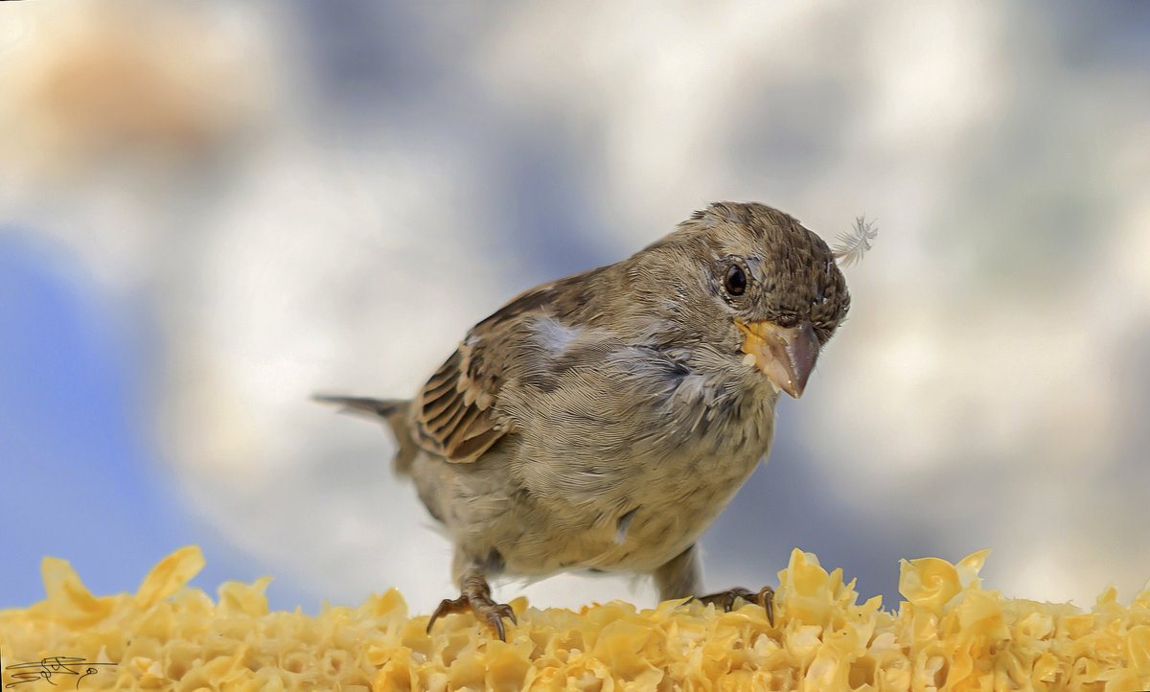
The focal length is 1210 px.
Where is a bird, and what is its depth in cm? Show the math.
Position in the image: (619, 404)
Opposite edges: (430, 621), (830, 248)
Size in the image = sqrt((830 - 430)^2 + (621 - 248)^2) = 547 px
Real size: about 9.3 cm
Depth = focal length * real size / size in the image = 1210 * 9.3 / 547 = 20.6 cm
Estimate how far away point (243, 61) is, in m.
0.222
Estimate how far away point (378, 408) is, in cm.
26.2
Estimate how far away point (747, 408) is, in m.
0.202
